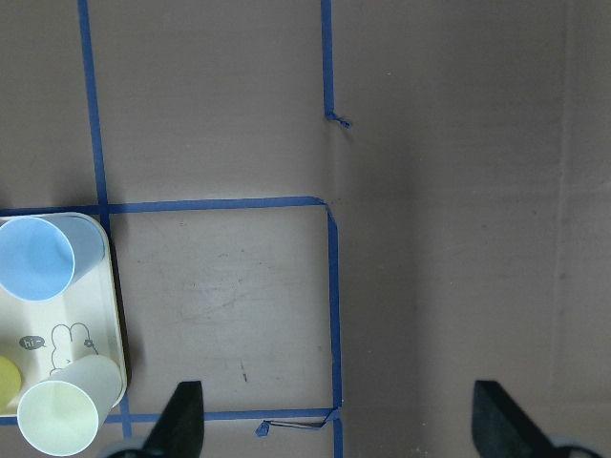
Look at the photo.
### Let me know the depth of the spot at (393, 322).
From the lens, the spot at (393, 322) is about 48.3 cm away.

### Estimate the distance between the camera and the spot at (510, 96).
The spot at (510, 96) lies at roughly 44.6 cm from the camera.

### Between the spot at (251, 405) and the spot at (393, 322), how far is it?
As the crow flies, the spot at (393, 322) to the spot at (251, 405) is 18.6 cm.

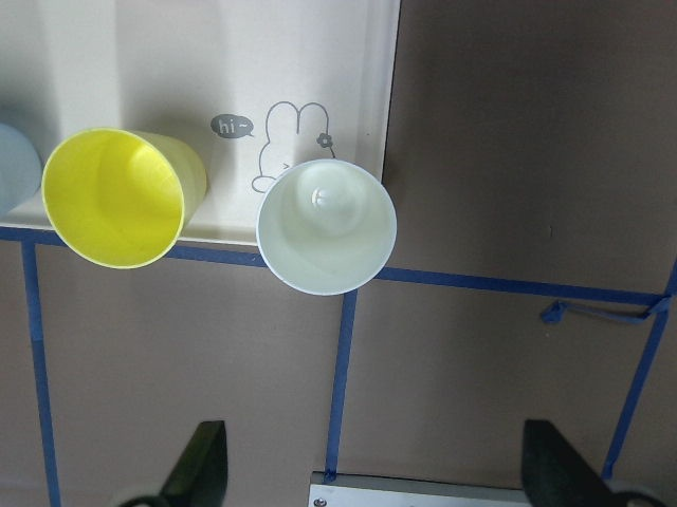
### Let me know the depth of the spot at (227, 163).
From the lens, the spot at (227, 163) is about 34.1 cm away.

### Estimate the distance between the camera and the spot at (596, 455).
The spot at (596, 455) lies at roughly 41.9 cm from the camera.

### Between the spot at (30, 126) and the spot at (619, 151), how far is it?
As the crow flies, the spot at (619, 151) to the spot at (30, 126) is 40.3 cm.

